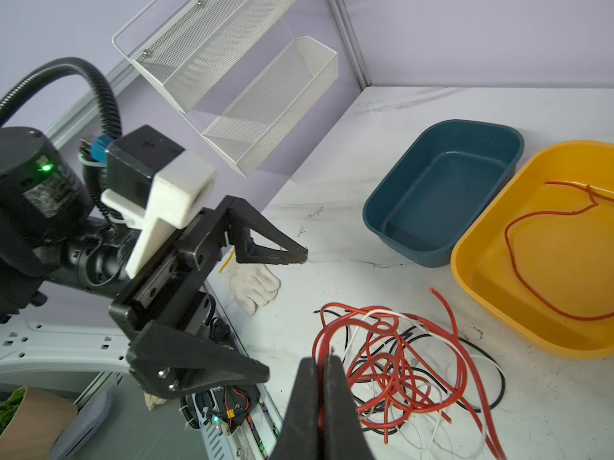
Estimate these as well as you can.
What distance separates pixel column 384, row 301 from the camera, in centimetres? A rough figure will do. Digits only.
41
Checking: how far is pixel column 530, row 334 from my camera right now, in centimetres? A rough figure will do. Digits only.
25
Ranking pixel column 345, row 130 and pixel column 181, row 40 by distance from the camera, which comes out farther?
pixel column 345, row 130
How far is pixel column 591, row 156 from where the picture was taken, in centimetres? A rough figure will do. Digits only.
31
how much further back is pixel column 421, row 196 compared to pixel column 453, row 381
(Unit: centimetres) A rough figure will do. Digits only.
16
